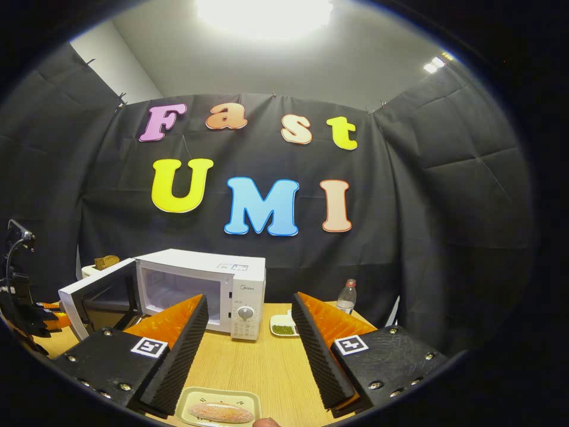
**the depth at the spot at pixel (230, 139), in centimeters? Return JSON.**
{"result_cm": 92.6}

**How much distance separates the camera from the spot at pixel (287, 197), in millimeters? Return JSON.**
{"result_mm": 939}

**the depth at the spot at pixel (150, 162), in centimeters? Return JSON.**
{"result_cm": 80.8}

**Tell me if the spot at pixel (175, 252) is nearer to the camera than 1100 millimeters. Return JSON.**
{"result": true}

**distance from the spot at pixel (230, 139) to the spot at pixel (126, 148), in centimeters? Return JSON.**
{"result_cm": 66.3}

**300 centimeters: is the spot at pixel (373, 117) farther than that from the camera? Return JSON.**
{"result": false}

